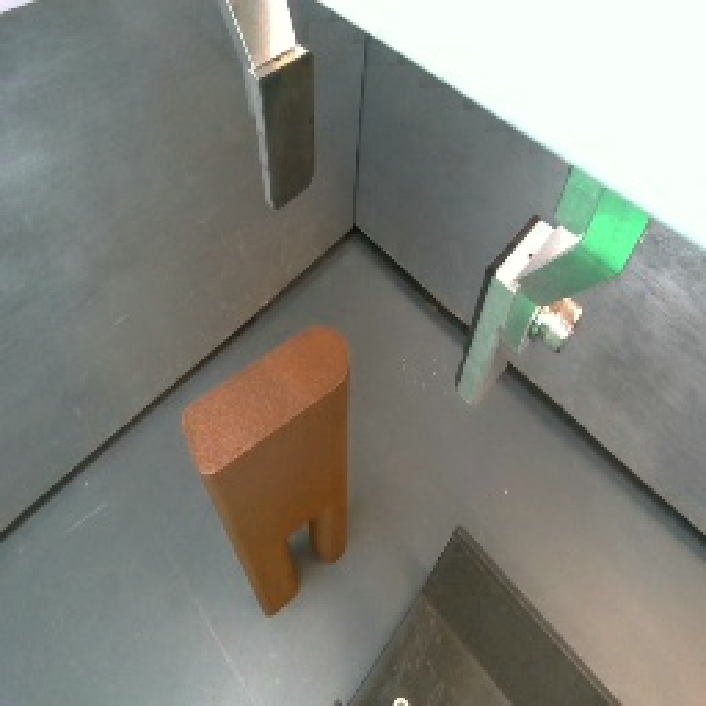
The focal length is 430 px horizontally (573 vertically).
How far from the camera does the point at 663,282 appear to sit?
0.29m

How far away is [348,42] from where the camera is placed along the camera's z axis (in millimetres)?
401

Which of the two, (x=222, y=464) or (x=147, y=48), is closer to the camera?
(x=222, y=464)

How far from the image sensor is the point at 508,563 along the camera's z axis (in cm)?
27.7

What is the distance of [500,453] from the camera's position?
0.31 m

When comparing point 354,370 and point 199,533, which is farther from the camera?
point 354,370

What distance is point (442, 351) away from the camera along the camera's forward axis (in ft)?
1.17

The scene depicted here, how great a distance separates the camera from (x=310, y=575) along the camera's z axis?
27.5 centimetres

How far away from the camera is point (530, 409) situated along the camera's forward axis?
1.080ft

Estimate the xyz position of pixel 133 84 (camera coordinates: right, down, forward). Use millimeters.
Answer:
(-152, -147, 308)

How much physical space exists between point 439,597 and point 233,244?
0.25 m

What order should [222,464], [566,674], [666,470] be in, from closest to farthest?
1. [222,464]
2. [566,674]
3. [666,470]

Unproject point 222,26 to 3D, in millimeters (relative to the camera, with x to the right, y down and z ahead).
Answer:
(-97, -196, 339)

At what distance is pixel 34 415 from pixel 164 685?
0.517 feet

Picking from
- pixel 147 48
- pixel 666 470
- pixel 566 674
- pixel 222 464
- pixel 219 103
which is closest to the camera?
pixel 222 464

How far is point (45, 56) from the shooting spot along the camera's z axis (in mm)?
281

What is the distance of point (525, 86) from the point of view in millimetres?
71

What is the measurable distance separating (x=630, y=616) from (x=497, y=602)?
95 mm

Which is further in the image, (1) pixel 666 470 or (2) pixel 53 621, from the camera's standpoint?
(1) pixel 666 470

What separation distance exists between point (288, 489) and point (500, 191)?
0.26 m

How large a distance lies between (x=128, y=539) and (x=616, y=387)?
34.3 centimetres

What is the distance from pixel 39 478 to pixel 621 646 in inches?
14.88

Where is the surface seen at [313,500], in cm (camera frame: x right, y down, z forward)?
(-1.5, 5.2, 20.8)
